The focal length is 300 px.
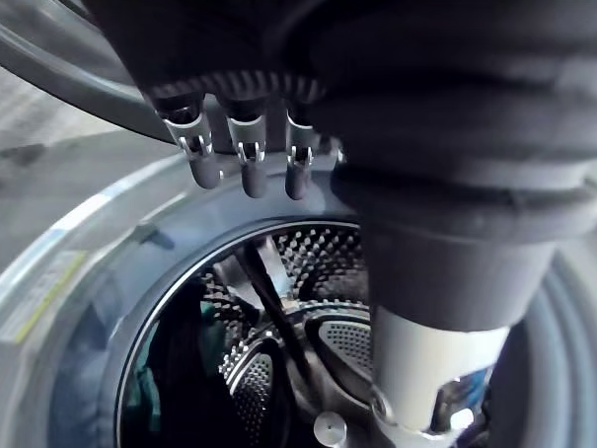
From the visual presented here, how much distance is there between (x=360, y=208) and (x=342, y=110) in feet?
0.069

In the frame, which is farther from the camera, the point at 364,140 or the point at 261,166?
the point at 261,166

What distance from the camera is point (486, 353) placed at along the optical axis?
70mm

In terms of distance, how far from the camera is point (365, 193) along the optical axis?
0.208ft

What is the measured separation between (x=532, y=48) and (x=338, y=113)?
33 mm

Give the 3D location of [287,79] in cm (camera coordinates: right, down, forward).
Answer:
(-0.2, -3.4, 7.1)

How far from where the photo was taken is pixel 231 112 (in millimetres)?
134

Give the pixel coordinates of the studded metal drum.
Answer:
(283, 326)

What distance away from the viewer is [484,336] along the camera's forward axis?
6.5 cm

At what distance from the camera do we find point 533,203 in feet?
0.175

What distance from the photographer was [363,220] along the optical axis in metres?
0.066

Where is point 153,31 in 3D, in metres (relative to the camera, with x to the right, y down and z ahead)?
(-0.031, -0.041, 0.067)

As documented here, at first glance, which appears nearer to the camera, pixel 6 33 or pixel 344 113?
pixel 344 113

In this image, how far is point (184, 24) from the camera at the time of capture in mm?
63

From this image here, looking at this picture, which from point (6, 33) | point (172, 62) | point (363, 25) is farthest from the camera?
point (6, 33)

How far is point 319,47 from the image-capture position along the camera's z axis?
59 millimetres

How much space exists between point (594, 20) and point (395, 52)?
27 mm

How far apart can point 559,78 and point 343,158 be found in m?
0.041
